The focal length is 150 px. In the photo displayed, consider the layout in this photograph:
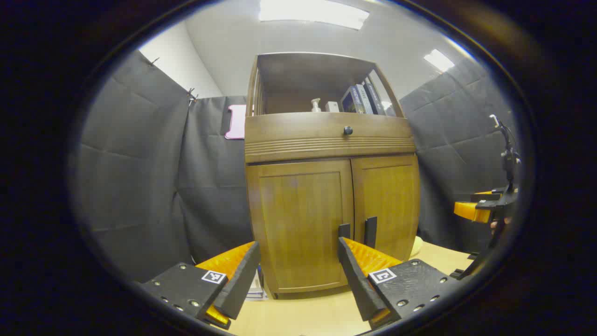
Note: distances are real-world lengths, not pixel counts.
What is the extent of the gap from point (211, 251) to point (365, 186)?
94.2cm

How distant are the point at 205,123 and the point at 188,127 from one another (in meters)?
0.136

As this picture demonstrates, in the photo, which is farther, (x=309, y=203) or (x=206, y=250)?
(x=206, y=250)

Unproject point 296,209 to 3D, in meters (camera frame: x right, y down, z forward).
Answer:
(0.000, 0.085, 0.282)

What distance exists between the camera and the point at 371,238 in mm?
275

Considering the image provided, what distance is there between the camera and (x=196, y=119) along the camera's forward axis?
780 mm

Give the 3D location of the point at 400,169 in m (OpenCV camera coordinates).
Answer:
(0.264, -0.005, 0.313)

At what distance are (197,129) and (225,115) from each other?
0.712 feet

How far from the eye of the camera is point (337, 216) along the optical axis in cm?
28.6

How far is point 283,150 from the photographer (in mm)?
292

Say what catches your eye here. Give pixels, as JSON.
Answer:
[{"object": "pale tabletop", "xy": [303, 312]}, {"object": "round knob", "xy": [347, 130]}, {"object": "small pump bottle", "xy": [316, 106]}]

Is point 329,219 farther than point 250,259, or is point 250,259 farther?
point 329,219

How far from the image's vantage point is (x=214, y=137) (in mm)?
783

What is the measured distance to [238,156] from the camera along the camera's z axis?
0.795 metres

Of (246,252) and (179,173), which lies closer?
(246,252)

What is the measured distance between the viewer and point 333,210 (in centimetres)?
28.7

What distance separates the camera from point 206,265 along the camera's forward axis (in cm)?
7.5

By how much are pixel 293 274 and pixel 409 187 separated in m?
0.381
